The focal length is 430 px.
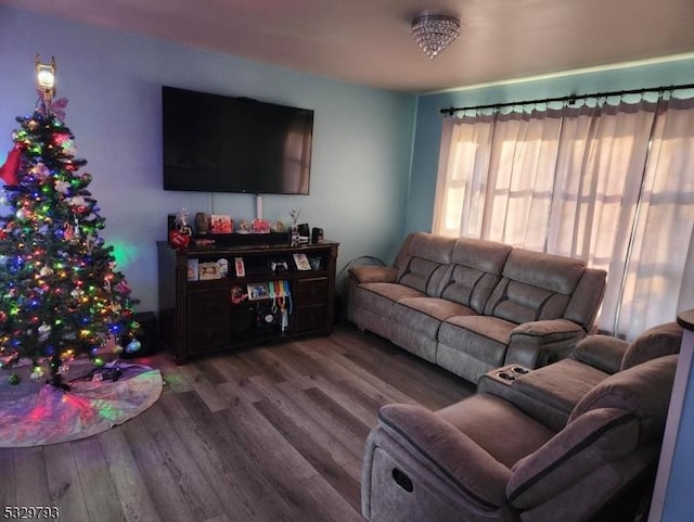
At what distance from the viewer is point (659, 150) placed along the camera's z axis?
3.08 meters

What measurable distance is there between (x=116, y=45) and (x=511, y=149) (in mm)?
3404

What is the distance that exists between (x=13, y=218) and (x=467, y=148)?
3.81 meters

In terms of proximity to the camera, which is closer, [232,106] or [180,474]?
[180,474]

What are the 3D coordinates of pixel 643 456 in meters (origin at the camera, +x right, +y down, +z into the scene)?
(0.86, 0.57, 1.24)

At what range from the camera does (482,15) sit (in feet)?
7.98

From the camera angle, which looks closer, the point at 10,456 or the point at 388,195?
the point at 10,456

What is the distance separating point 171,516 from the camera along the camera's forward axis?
1.88 meters

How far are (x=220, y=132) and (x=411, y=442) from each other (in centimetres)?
300

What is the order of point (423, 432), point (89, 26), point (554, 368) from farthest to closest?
1. point (89, 26)
2. point (554, 368)
3. point (423, 432)

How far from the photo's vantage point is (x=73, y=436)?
2361 mm

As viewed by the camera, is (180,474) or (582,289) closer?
(180,474)

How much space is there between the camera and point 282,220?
4.24 metres

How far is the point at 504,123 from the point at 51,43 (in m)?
3.71

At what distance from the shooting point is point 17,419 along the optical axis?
2.47 m

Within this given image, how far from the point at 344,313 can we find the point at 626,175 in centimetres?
279

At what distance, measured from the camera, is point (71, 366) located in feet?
10.3

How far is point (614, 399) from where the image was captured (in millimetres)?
1250

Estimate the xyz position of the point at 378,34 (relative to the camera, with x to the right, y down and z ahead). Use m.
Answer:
(0.21, -1.50, 2.84)

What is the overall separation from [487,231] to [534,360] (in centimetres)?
171

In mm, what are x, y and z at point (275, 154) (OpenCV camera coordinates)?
(-659, -985, 3977)

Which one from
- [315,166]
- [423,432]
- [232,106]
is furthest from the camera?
[315,166]

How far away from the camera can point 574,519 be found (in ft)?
3.97
